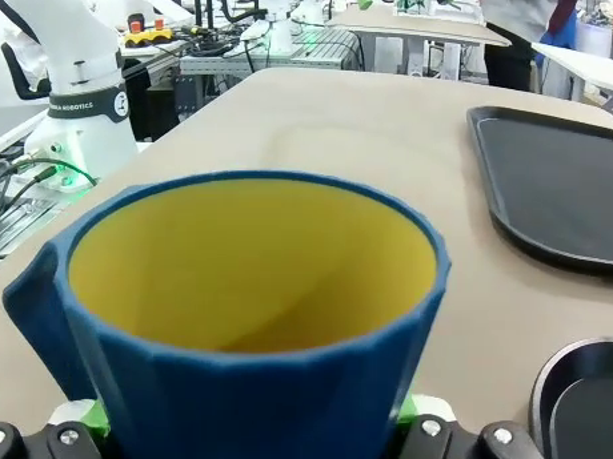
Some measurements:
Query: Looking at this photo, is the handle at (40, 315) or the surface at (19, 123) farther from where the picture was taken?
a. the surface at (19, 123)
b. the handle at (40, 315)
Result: a.
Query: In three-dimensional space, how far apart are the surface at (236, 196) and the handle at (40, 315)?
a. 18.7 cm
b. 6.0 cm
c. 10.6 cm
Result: b.
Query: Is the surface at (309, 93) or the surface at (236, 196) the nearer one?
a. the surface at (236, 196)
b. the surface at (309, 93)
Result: a.
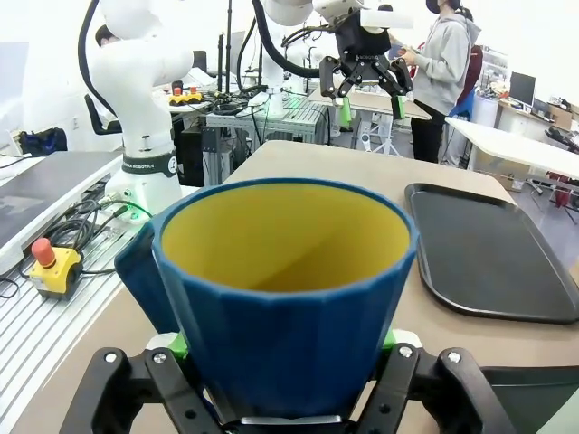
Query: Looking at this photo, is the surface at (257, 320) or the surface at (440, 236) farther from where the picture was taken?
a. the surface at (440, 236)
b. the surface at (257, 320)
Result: a.
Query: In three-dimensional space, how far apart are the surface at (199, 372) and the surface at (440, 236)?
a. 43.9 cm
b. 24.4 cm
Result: a.
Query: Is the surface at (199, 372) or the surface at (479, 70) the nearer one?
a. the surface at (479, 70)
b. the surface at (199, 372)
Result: b.
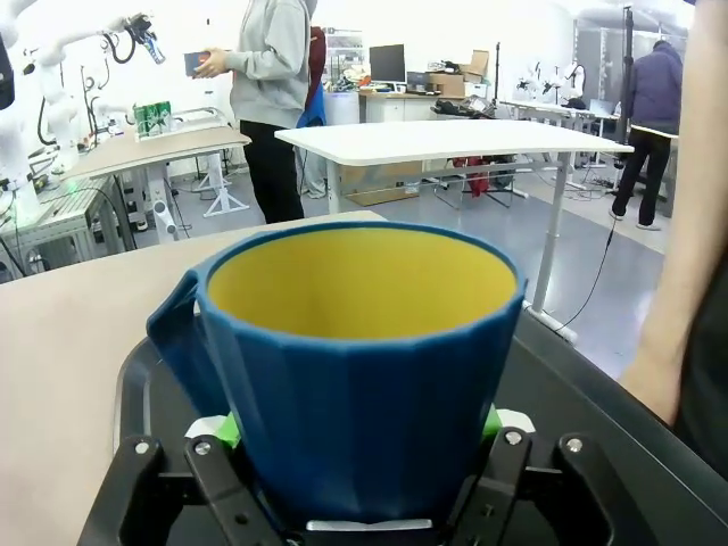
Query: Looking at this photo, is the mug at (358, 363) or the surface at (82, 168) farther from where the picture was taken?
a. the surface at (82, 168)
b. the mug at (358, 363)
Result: a.
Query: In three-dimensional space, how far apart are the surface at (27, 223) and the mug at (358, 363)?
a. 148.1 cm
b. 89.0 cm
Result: a.
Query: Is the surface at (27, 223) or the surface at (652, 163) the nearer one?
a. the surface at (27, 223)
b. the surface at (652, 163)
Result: a.
